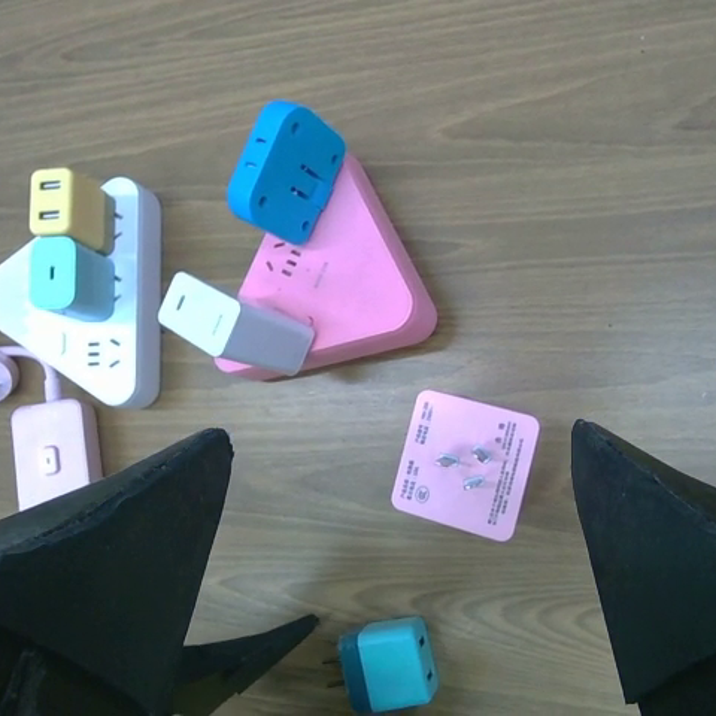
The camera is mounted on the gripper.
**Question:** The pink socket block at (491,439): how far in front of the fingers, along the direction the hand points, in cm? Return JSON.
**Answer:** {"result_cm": 6.7}

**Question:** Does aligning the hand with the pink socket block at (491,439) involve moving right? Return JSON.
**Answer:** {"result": true}

